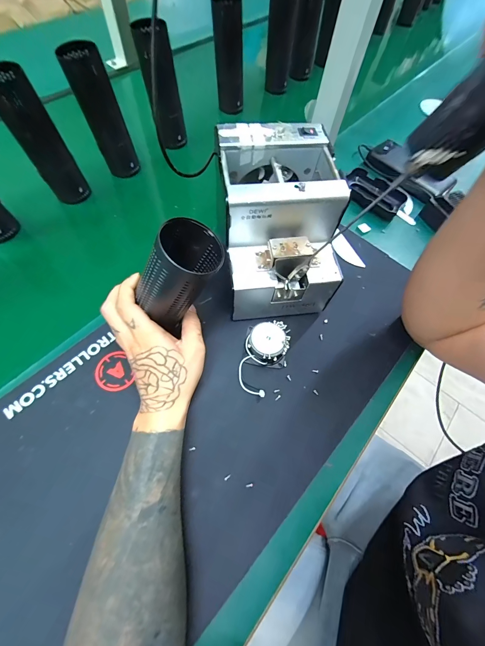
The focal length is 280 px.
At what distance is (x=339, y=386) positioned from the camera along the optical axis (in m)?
0.337

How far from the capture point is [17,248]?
0.464 meters

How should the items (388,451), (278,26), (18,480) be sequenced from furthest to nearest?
1. (278,26)
2. (388,451)
3. (18,480)

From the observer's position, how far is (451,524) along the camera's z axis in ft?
0.699

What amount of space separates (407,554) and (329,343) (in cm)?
21.2

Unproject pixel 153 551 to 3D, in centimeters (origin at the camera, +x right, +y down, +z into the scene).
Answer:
(-6.8, 17.4, 21.0)

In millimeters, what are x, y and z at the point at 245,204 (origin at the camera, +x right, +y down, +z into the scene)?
(2, -114, 266)

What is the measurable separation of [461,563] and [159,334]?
0.280 m

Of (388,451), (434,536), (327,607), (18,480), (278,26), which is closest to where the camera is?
(434,536)

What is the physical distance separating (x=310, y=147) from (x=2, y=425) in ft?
1.491

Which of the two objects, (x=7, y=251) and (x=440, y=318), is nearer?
(x=440, y=318)

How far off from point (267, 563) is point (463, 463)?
191 mm

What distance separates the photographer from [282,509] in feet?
0.902

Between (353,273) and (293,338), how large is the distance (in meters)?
0.151

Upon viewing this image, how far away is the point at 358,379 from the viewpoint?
342mm

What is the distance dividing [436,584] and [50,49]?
4.266 feet

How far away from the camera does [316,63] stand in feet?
2.350

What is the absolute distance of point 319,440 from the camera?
30.9 centimetres

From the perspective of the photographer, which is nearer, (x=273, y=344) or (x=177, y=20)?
(x=273, y=344)

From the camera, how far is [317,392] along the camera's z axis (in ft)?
1.082

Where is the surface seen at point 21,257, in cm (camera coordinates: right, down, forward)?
(-38.2, -11.4, 47.7)

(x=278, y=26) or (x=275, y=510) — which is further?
(x=278, y=26)

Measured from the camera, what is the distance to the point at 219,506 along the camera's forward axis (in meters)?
0.273
